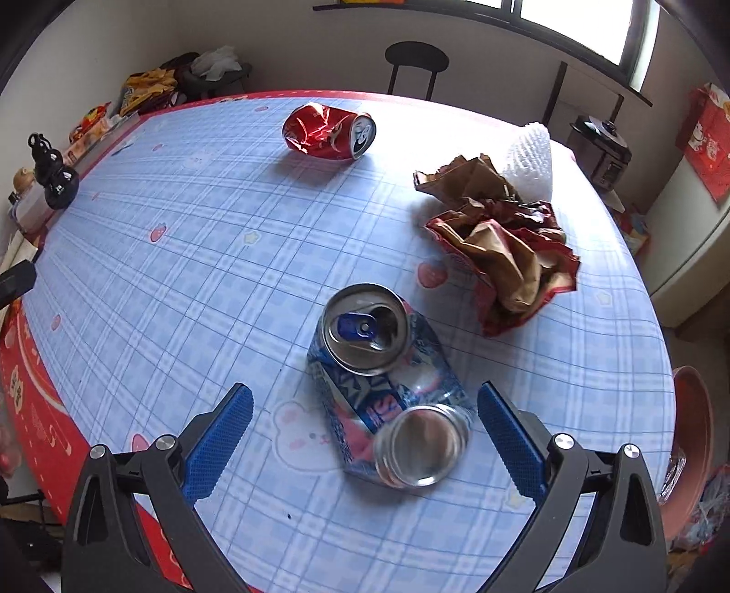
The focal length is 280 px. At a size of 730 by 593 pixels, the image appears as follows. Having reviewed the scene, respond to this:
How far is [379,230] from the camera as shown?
9.38 inches

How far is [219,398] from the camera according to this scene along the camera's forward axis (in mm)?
170

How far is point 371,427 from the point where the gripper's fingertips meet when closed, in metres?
0.042

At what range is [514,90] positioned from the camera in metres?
0.823

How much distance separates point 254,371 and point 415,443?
116mm

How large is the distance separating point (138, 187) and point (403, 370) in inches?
18.23

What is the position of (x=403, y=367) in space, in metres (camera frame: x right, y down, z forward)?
(0.024, 0.040, 0.170)

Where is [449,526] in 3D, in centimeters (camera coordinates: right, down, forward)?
(5.3, 13.7, 12.7)

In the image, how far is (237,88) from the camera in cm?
93.7

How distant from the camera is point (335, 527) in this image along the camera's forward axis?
0.426 ft

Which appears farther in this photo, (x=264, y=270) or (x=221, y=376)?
(x=264, y=270)

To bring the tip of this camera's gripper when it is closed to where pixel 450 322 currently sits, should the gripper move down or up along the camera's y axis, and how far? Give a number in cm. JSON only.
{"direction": "up", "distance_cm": 2.3}

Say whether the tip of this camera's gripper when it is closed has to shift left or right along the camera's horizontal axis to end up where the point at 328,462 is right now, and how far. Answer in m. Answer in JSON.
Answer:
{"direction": "left", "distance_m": 0.023}

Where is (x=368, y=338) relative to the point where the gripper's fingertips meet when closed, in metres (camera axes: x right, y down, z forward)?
(0.002, -0.016, 0.032)

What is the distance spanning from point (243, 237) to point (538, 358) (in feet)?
0.886

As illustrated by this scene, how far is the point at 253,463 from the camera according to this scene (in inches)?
5.88

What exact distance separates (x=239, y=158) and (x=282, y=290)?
231mm

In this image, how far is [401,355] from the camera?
6.31 inches

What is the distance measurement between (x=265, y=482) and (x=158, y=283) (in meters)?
0.203

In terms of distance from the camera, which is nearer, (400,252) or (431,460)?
(431,460)

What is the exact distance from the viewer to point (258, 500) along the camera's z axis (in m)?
0.137

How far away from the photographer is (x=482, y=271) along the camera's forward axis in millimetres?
161

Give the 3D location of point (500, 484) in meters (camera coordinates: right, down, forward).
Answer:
(0.088, 0.116, 0.138)

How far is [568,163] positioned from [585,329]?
0.305m

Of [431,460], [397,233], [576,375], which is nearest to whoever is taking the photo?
[431,460]

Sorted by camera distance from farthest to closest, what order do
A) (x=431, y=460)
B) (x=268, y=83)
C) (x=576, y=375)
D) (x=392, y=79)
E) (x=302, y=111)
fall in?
(x=268, y=83), (x=392, y=79), (x=302, y=111), (x=576, y=375), (x=431, y=460)

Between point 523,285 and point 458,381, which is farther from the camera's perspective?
point 458,381
